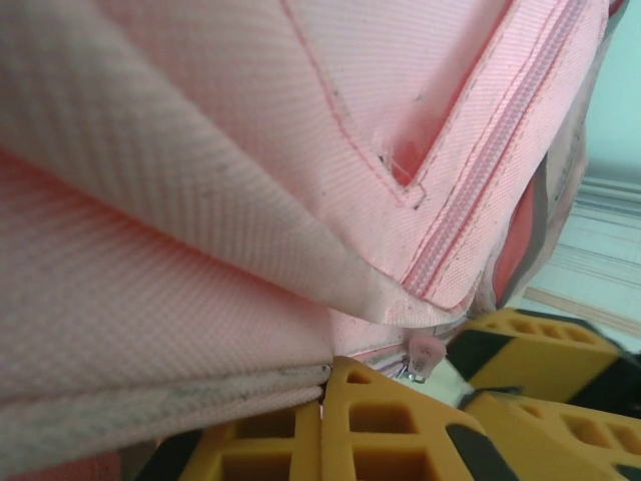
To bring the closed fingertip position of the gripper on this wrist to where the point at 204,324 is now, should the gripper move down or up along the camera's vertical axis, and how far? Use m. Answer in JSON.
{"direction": "up", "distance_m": 0.021}

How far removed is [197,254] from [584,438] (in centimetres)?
12.4

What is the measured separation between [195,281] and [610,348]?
0.169 meters

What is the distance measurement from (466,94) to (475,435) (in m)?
0.096

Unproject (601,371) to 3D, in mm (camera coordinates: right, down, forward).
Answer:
(113, 53, 153)

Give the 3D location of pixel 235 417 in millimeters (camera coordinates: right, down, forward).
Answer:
(-13, 28, 61)

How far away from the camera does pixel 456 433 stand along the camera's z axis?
6.1cm

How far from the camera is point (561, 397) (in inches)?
6.28

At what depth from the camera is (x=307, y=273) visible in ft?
0.242

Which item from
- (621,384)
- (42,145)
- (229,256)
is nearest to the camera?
(42,145)

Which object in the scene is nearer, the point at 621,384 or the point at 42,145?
the point at 42,145

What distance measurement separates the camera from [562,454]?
0.104 metres

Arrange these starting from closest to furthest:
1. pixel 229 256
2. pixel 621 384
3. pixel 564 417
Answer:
pixel 229 256 < pixel 564 417 < pixel 621 384

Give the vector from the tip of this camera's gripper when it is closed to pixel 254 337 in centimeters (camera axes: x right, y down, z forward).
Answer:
(-1.1, -1.7, -2.6)

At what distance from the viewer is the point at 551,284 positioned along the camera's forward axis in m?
0.730

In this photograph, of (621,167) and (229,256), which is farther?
(621,167)

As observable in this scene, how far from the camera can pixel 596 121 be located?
0.699m

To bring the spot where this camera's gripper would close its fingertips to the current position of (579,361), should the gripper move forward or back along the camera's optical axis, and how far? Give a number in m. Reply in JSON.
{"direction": "forward", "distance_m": 0.058}

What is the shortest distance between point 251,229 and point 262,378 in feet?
0.088

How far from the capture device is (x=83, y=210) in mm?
49

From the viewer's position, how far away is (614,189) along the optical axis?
76.0cm

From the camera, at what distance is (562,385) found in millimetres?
157

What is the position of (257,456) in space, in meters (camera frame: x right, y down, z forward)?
(-0.009, 0.034, 0.060)

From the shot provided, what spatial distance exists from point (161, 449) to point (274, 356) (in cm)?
2.3

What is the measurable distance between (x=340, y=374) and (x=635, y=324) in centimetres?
78.2

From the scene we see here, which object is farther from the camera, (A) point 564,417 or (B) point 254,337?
(A) point 564,417

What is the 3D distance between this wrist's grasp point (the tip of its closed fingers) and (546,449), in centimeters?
6.9
